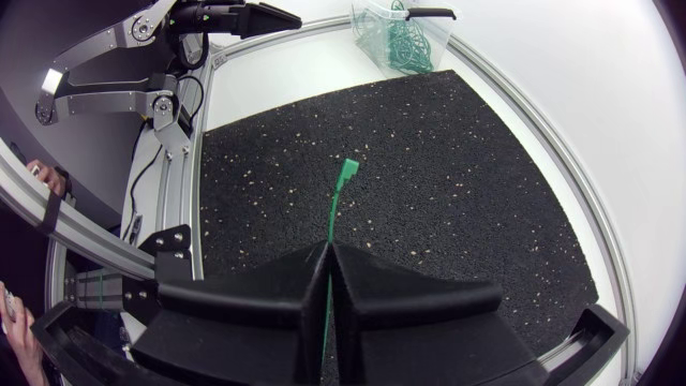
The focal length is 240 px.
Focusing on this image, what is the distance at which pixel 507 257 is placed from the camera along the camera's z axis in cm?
26.7

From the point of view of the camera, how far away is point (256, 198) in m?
0.356

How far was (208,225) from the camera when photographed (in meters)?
0.338

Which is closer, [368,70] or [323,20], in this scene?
[368,70]

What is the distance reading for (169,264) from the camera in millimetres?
244

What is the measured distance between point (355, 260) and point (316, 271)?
14mm

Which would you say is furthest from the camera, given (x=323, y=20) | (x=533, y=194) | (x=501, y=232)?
(x=323, y=20)

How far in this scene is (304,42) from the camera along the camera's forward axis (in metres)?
0.648

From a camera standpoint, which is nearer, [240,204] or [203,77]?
[240,204]

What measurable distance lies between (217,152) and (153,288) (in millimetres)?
272

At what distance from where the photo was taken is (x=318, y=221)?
1.077 feet

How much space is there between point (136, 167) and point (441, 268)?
648mm

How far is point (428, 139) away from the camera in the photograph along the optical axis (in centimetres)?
38.7

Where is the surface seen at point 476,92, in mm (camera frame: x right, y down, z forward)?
(319, -196, 449)

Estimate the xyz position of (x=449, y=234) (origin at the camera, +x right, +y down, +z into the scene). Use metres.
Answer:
(0.158, 0.072, 0.298)

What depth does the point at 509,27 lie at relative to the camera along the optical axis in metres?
0.373

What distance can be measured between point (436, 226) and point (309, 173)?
0.203 m
